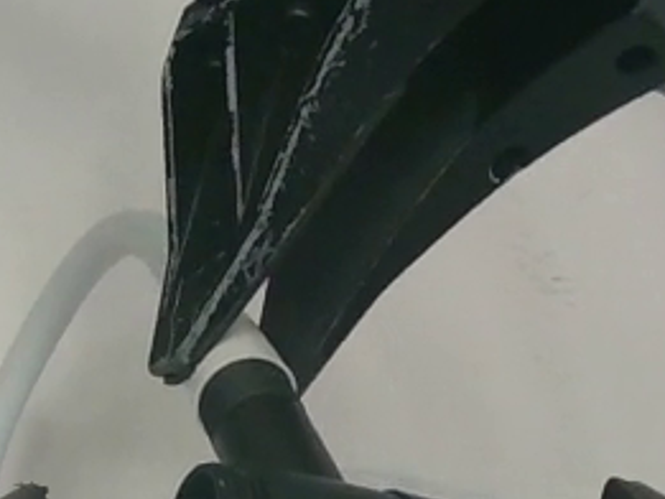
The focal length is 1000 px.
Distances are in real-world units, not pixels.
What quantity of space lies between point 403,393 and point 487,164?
322 millimetres

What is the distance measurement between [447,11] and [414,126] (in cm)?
2.8

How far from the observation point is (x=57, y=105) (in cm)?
54.9

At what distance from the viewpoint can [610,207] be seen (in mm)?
745

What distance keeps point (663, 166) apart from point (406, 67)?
0.675 metres

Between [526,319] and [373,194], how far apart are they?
41.7 centimetres

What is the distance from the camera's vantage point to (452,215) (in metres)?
0.222

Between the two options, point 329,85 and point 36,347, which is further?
point 36,347

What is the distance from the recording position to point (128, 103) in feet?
1.891

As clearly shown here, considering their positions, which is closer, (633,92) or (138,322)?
(633,92)

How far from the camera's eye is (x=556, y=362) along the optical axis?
60.2 centimetres

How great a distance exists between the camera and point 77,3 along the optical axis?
613 millimetres

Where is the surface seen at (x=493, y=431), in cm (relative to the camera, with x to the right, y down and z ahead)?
(8.8, 10.0, 53.9)

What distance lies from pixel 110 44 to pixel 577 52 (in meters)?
0.446

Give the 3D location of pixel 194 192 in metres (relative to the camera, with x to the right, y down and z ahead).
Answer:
(-0.031, -0.012, 0.227)

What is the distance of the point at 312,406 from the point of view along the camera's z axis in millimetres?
492

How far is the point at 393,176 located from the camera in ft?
0.710

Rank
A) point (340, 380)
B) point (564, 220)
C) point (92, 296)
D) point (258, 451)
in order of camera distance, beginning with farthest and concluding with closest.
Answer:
point (564, 220) > point (340, 380) > point (92, 296) > point (258, 451)

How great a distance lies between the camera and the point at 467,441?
52.5 cm

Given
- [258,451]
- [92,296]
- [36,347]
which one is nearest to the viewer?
[258,451]

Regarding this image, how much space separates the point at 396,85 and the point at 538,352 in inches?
16.72

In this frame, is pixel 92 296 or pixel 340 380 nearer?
pixel 92 296

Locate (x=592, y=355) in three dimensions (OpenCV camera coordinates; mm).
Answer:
(164, 67, 621)
